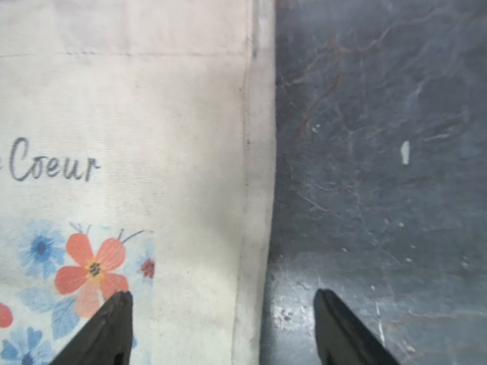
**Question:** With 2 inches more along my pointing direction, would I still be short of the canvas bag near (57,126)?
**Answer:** yes

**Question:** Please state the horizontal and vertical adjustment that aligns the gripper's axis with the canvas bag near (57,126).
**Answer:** 3.3 inches to the left / 1.4 inches up

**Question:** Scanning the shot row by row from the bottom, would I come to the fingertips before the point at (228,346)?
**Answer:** no

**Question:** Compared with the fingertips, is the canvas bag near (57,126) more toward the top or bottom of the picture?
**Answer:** top

